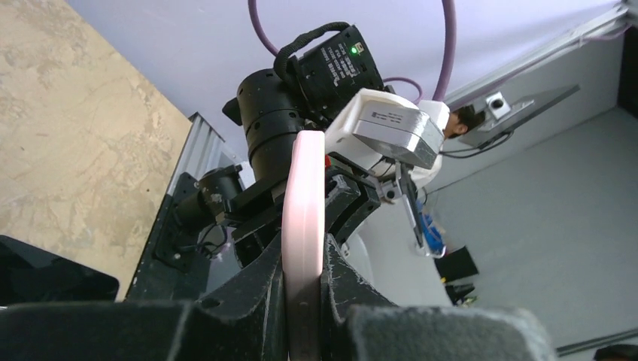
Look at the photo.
The camera is separated from the spot at pixel (152, 79) by 70.0 centimetres.
Measured in 3D, the distance from the spot at pixel (387, 74) to the spot at pixel (220, 63) is 37.2 centimetres.
The estimated depth of the spot at pixel (387, 74) from the camera is 74.6 centimetres.
From the spot at pixel (394, 27) to the spot at pixel (499, 189) it is 283.1 centimetres.
The spot at pixel (499, 189) appears at a camera distance of 303.5 centimetres.
